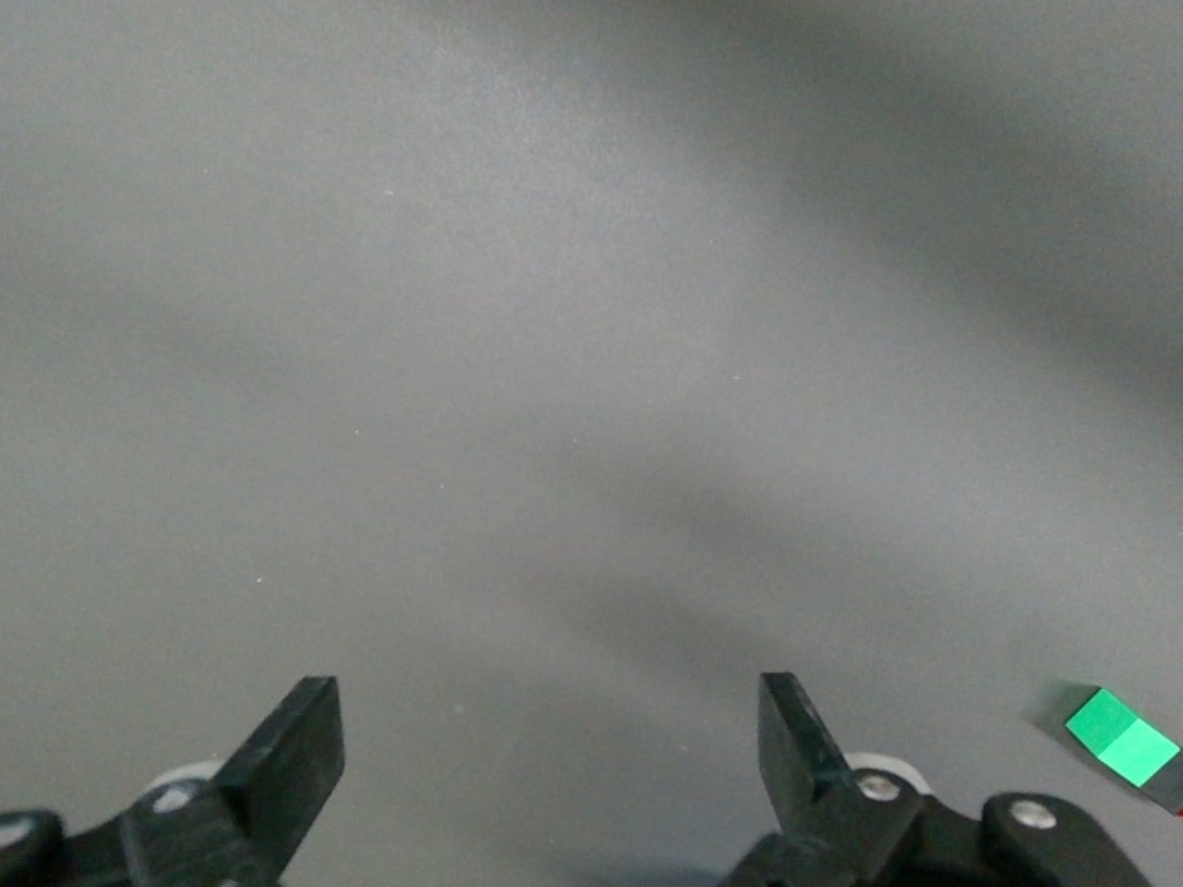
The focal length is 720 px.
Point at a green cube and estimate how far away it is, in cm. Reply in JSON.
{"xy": [1106, 725], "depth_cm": 45.6}
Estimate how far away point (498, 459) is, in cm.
45.2
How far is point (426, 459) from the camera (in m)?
0.454
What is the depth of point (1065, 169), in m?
0.402
